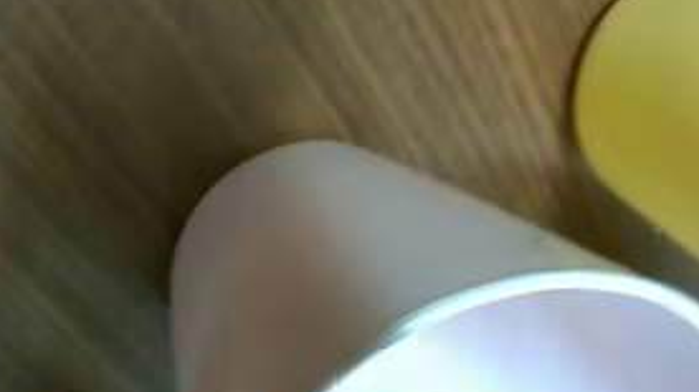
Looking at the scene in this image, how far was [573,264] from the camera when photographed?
0.319 ft

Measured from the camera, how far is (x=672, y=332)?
11.4cm

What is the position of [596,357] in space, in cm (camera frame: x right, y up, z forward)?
(3.8, -2.5, 13.4)

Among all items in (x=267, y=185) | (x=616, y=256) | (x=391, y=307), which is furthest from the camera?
(x=616, y=256)

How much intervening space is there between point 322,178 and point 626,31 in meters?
0.074

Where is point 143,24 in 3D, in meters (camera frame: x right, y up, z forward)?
(-0.039, 0.032, 0.150)

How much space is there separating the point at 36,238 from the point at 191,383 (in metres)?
0.058

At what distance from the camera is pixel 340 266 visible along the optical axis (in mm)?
105

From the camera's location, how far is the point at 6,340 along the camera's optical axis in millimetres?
163

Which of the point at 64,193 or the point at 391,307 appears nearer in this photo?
the point at 391,307

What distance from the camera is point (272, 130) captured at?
0.167 m

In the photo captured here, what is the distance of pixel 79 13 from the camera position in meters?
0.145

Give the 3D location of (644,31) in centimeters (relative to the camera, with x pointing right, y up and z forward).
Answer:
(5.7, 3.2, 16.7)

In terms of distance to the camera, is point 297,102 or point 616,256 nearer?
point 297,102

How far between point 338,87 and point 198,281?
0.054 meters

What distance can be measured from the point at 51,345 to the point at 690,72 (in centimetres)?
13.4

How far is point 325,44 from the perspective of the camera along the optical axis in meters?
0.164

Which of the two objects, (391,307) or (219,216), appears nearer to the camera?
(391,307)

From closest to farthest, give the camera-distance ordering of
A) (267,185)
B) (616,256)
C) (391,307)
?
1. (391,307)
2. (267,185)
3. (616,256)

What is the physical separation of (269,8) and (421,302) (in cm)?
8.6

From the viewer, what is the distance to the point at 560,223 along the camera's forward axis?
0.200 metres

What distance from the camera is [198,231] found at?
153mm

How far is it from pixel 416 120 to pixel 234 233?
0.188 ft
